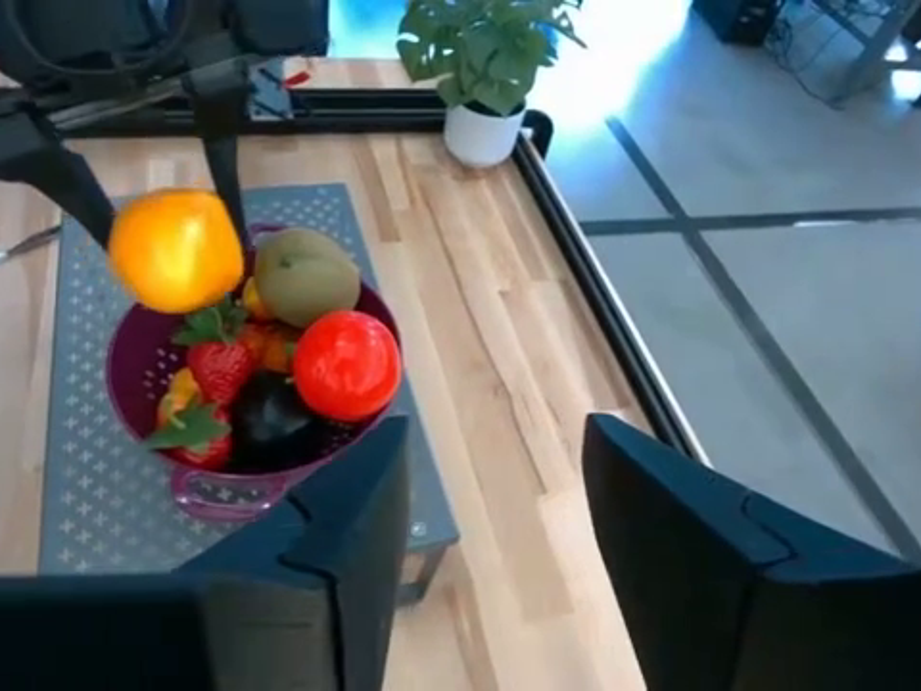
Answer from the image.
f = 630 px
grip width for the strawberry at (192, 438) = 0.032 m
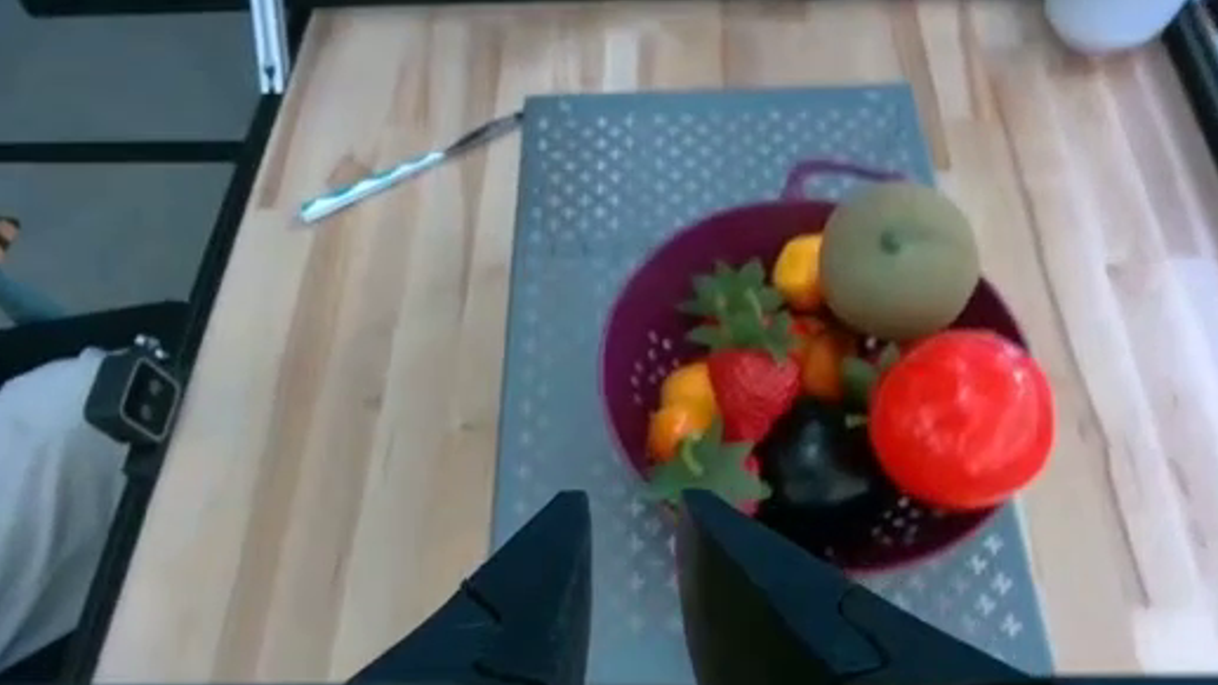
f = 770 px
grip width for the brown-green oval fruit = 0.048 m
